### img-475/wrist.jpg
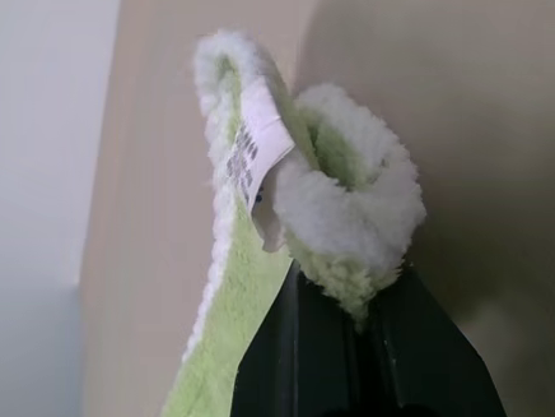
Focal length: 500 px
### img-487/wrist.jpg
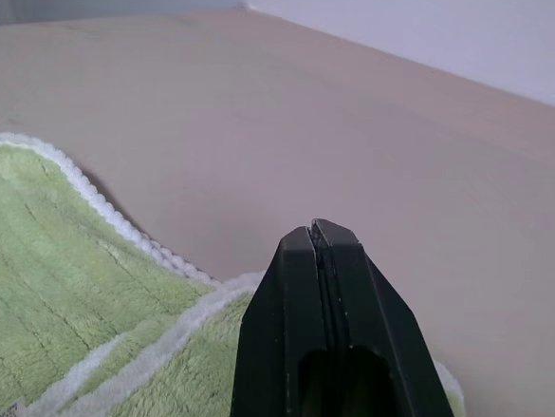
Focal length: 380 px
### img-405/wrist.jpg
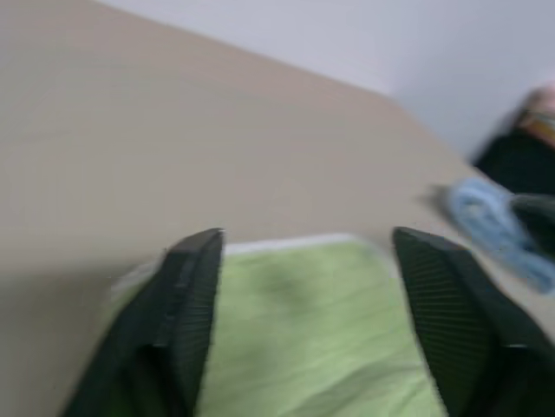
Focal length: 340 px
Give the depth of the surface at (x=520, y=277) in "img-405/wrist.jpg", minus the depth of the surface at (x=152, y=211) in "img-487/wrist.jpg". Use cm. 16.1
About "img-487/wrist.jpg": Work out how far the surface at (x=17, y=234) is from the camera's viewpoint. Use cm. 21.4
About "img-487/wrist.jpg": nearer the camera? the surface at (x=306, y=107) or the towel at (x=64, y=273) towel at (x=64, y=273)
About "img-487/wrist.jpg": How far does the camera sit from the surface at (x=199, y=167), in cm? 29.0
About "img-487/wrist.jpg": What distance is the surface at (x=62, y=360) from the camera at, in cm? 15.0
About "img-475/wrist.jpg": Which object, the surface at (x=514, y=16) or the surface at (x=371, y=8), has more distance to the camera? surface at (x=371, y=8)
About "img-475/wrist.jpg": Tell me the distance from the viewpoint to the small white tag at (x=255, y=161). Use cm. 8.5
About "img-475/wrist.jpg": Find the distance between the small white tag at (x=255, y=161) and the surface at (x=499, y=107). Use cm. 4.4
